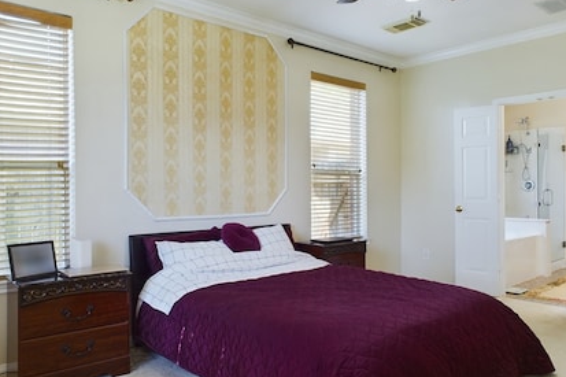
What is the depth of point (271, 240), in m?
4.207
